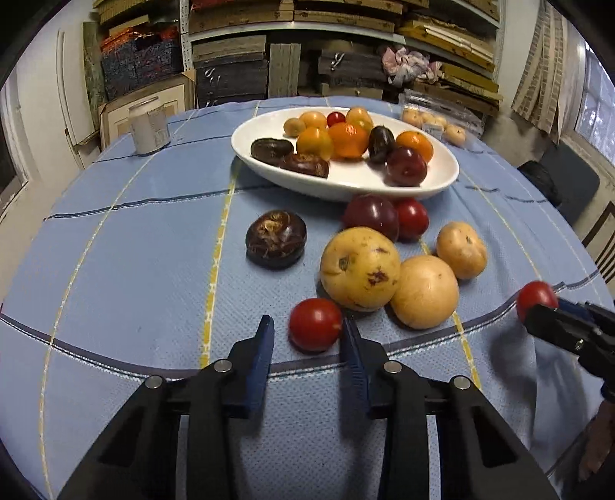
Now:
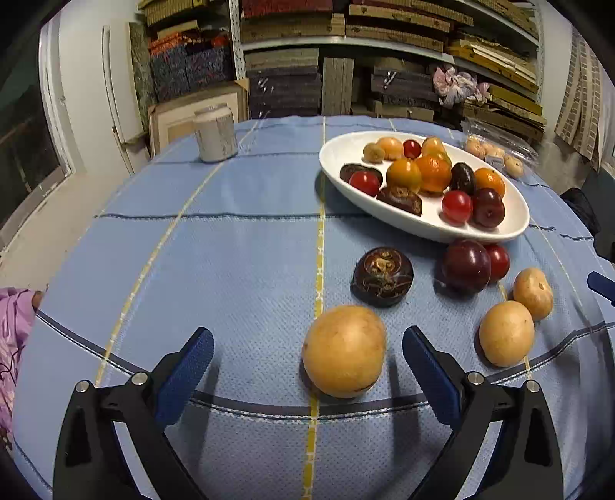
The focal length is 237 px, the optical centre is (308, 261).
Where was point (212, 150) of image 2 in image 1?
[145, 142]
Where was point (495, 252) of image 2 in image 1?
[409, 207]
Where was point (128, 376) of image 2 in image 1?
[68, 356]
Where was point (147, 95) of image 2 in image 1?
[98, 94]
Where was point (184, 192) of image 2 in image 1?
[118, 185]
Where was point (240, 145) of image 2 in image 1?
[173, 136]
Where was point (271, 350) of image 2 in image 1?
[170, 317]
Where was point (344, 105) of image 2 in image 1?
[290, 89]
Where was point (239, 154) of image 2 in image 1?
[171, 144]
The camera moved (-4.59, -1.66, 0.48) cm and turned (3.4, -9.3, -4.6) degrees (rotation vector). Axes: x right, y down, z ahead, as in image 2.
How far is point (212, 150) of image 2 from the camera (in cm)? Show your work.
Match in image 1: (145, 142)
Lens distortion: too large to triangulate
Depth: about 31.9 cm
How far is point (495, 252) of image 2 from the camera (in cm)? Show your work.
Match in image 1: (409, 207)
Lens distortion: too large to triangulate
Depth: about 14.5 cm
